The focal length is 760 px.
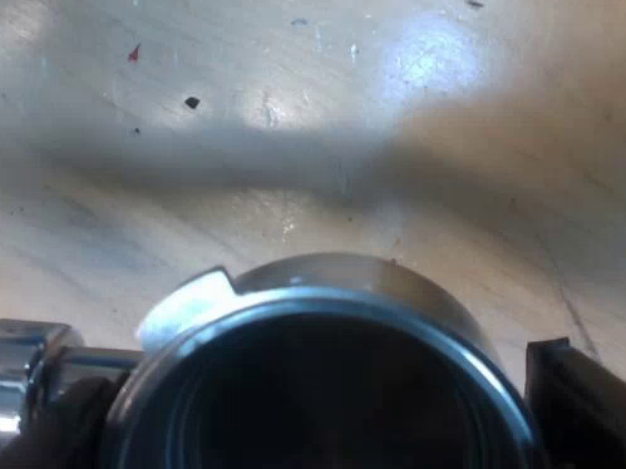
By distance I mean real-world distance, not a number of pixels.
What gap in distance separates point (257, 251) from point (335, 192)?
0.103ft

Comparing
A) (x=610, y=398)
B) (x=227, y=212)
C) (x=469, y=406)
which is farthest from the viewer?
(x=227, y=212)

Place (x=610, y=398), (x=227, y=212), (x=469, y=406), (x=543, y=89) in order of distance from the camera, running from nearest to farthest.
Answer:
1. (x=610, y=398)
2. (x=469, y=406)
3. (x=543, y=89)
4. (x=227, y=212)

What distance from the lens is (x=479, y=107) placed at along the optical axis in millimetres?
203

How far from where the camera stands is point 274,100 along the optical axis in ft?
0.713

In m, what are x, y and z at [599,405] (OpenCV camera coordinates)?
(0.033, 0.020, 0.090)

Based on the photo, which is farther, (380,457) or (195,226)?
(195,226)

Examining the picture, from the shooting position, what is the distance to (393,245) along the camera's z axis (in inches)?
8.67

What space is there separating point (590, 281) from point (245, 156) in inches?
4.04

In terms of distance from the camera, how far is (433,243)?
0.712 ft

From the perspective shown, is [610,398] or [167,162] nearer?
[610,398]

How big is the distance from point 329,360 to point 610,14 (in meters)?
0.122

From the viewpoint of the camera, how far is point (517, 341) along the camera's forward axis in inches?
8.61

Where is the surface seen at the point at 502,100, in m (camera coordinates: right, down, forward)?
(0.049, -0.035, 0.201)

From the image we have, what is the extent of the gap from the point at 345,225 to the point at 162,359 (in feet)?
0.424

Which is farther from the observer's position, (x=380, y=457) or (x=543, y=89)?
(x=543, y=89)

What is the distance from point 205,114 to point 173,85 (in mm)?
12

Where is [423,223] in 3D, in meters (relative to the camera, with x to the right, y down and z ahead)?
(0.031, -0.003, 0.216)

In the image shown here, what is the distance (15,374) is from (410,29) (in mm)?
131

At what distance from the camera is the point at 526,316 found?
21.6 centimetres

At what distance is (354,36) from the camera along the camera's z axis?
207 mm

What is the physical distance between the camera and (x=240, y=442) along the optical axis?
0.123 m

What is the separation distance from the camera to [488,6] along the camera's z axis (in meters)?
0.196
